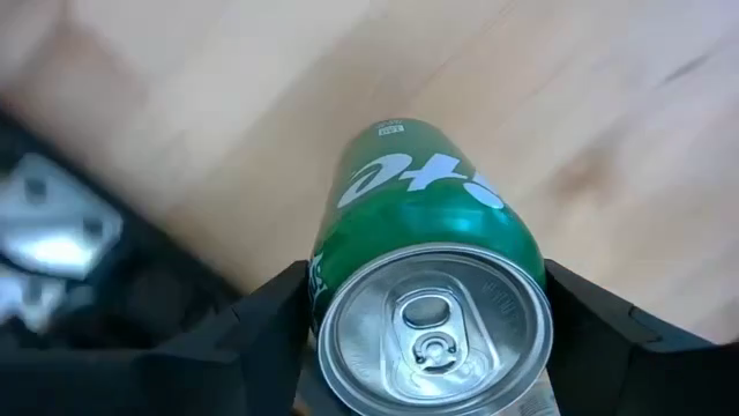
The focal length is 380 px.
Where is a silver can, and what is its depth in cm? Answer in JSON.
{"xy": [434, 336], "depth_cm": 8.1}
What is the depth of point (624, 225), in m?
0.252
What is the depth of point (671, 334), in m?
0.063
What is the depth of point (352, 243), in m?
0.078
